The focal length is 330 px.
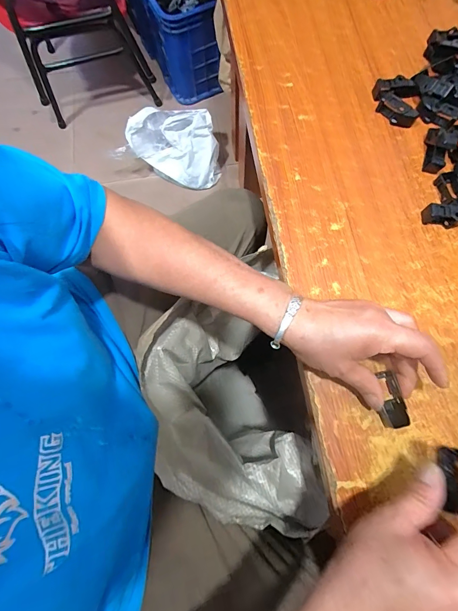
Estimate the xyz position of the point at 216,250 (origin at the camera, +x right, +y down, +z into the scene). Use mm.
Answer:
(-12, -56, 320)

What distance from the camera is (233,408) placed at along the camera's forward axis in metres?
0.772

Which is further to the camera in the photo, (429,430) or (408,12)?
(408,12)

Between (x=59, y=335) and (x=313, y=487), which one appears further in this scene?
(x=313, y=487)

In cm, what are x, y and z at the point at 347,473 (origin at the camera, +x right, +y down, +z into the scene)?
(10.9, 15.1, 33.0)

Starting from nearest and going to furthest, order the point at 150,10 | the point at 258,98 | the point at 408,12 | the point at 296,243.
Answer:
1. the point at 296,243
2. the point at 258,98
3. the point at 408,12
4. the point at 150,10

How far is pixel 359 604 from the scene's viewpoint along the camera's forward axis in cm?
24.0

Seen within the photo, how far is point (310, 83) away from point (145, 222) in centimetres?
31.5

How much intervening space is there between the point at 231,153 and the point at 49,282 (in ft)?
3.127

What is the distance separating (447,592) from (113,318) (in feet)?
1.268

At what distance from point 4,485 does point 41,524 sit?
3.6 centimetres

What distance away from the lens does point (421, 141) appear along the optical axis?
1.327 feet

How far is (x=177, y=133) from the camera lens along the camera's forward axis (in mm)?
928

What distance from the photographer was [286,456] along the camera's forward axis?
470 mm

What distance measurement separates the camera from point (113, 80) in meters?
1.086

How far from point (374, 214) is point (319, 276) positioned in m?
0.104

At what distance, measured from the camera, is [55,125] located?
111.2 centimetres

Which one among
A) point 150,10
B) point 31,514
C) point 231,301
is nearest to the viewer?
point 31,514

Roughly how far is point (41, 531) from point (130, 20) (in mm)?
1537

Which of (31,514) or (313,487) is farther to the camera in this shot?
(313,487)

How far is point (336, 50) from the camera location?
44.0cm

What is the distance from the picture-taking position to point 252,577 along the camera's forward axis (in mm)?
468

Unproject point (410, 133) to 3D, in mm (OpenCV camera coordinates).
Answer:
(237, -227, 408)
